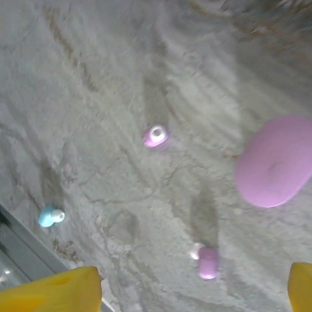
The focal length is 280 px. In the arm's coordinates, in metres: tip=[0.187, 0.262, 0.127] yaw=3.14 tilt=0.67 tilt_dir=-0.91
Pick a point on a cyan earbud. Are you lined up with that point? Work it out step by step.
Cyan earbud: pixel (50, 215)
Where the gripper would land if lowered straight down: (265, 232)
Gap right in the picture ≈ -0.203 m
Gap up in the picture ≈ 0.011 m
Picture right, in the arm's axes = (cos(yaw), sin(yaw)) = (cos(3.14), sin(3.14)) = (-1.000, 0.002)
Picture up, in the arm's axes = (-sin(yaw), cos(yaw)) = (-0.002, -1.000)
Move = gap right × picture right + gap up × picture up = -0.203 × (-1.000, 0.002) + 0.011 × (-0.002, -1.000) = (0.203, -0.011) m
Target = tip + move = (0.187, 0.262) + (0.203, -0.011) = (0.390, 0.251) m
Distance to move = √(0.203² + (-0.011)²) = 0.203 m
Lined up (within 0.02 m)? 0.203 ≥ 0.02, so no
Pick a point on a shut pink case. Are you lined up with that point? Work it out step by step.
Shut pink case: pixel (279, 161)
Where the gripper would land if lowered straight down: (265, 232)
Gap right in the picture ≈ 0.016 m
Gap up in the picture ≈ 0.046 m
Picture right, in the arm's axes = (cos(yaw), sin(yaw)) = (cos(3.14), sin(3.14)) = (-1.000, 0.002)
Picture up, in the arm's axes = (-sin(yaw), cos(yaw)) = (-0.002, -1.000)
Move = gap right × picture right + gap up × picture up = 0.016 × (-1.000, 0.002) + 0.046 × (-0.002, -1.000) = (-0.016, -0.046) m
Target = tip + move = (0.187, 0.262) + (-0.016, -0.046) = (0.171, 0.216) m
Distance to move = √((-0.016)² + (-0.046)²) = 0.049 m
Lined up (within 0.02 m)? 0.049 ≥ 0.02, so no
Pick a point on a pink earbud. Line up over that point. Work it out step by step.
Pink earbud: pixel (155, 136)
Where the gripper would land if lowered straight down: (265, 232)
Gap right in the picture ≈ -0.074 m
Gap up in the picture ≈ 0.072 m
Picture right, in the arm's axes = (cos(yaw), sin(yaw)) = (cos(3.14), sin(3.14)) = (-1.000, 0.002)
Picture up, in the arm's axes = (-sin(yaw), cos(yaw)) = (-0.002, -1.000)
Move = gap right × picture right + gap up × picture up = -0.074 × (-1.000, 0.002) + 0.072 × (-0.002, -1.000) = (0.074, -0.072) m
Target = tip + move = (0.187, 0.262) + (0.074, -0.072) = (0.261, 0.190) m
Distance to move = √(0.074² + (-0.072)²) = 0.103 m
Lined up already (within 0.02 m)? 0.103 ≥ 0.02, so no
